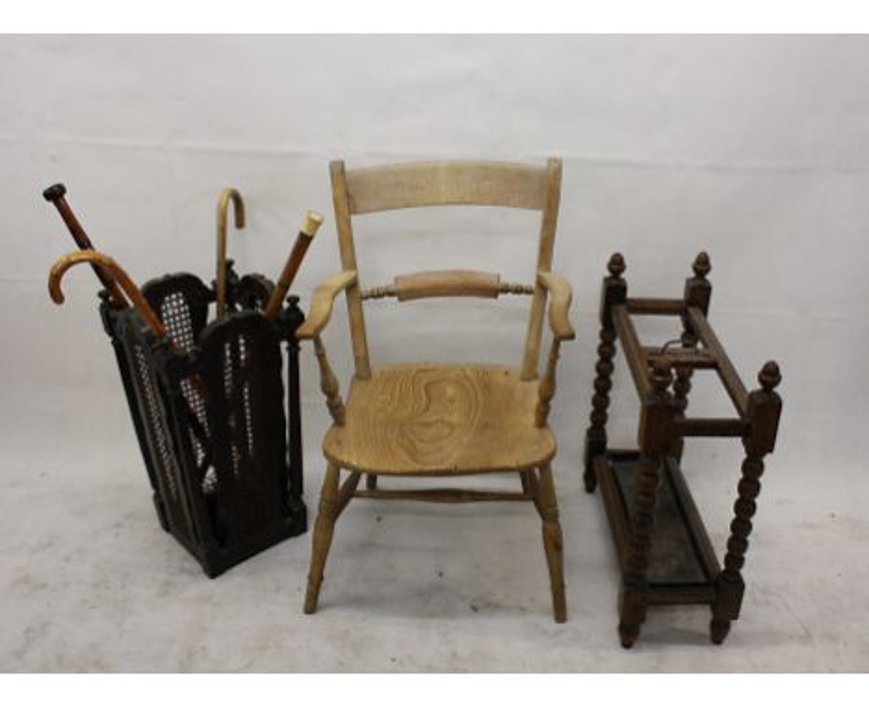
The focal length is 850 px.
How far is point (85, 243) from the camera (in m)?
1.816
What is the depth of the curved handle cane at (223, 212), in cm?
204.1
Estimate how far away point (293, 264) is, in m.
1.893
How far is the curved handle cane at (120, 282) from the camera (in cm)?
172.3
